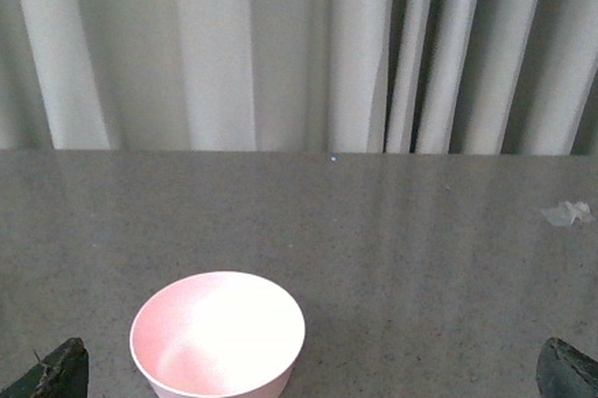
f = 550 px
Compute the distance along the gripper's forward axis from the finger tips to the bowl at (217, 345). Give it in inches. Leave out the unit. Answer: 10
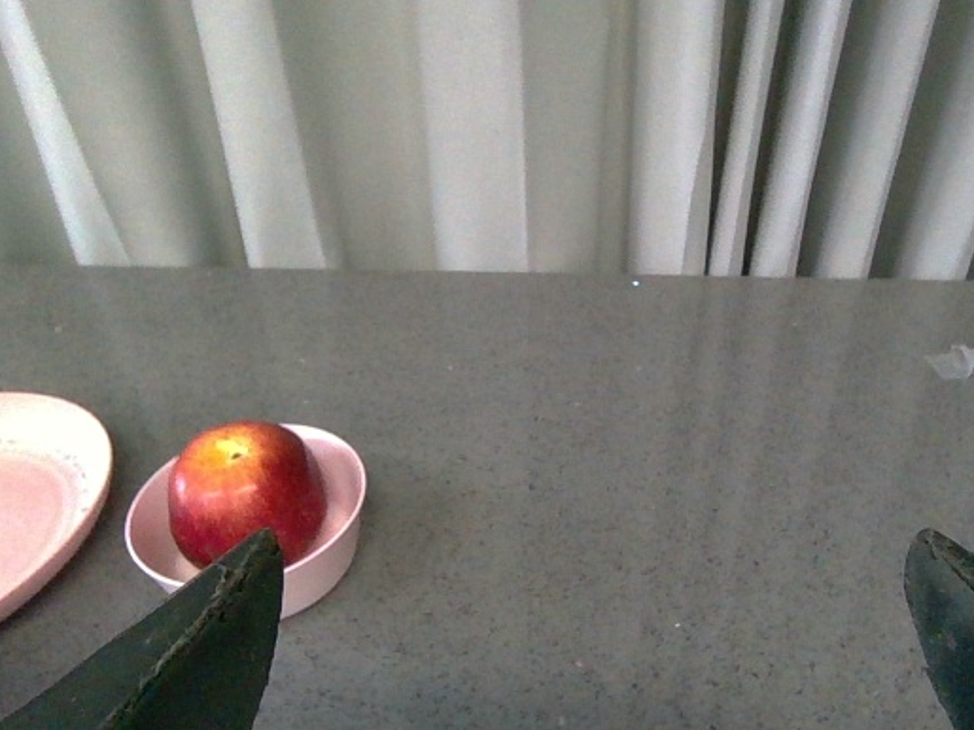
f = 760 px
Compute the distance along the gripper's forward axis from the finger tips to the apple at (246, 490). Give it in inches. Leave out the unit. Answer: 8
